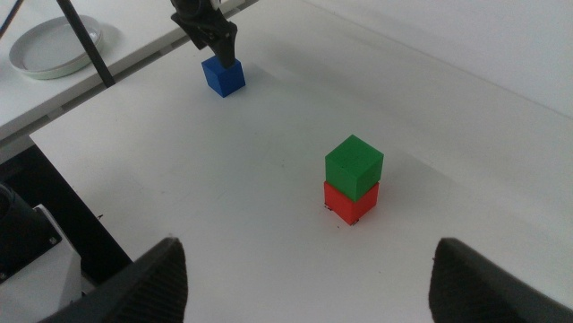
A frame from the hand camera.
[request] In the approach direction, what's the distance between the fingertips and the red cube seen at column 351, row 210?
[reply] Approx. 35.2 cm.
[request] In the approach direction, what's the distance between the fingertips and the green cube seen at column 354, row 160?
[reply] Approx. 33.5 cm.
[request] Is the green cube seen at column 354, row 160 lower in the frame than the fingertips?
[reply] No.
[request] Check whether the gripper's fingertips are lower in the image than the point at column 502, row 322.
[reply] No.
